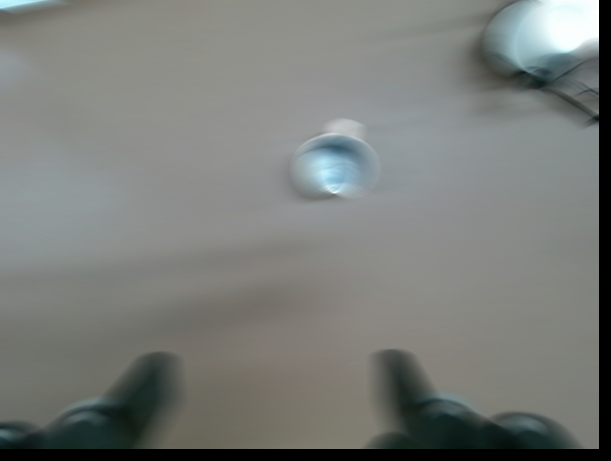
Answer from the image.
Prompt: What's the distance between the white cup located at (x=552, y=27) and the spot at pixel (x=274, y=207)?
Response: roughly 442 mm

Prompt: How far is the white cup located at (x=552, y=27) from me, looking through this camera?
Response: roughly 437 mm

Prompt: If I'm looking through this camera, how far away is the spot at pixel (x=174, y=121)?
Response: roughly 598 mm

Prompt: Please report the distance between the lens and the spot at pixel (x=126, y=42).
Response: roughly 589 mm

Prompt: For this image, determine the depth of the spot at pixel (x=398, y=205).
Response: roughly 598 mm

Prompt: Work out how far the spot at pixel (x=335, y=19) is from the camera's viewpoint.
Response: roughly 574 mm

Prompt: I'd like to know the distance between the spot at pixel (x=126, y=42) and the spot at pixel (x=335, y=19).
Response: roughly 342 mm

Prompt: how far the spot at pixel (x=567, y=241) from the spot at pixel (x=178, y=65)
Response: roughly 704 mm

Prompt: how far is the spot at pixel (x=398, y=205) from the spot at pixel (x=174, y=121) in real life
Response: roughly 395 mm

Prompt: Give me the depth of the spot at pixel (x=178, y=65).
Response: roughly 589 mm

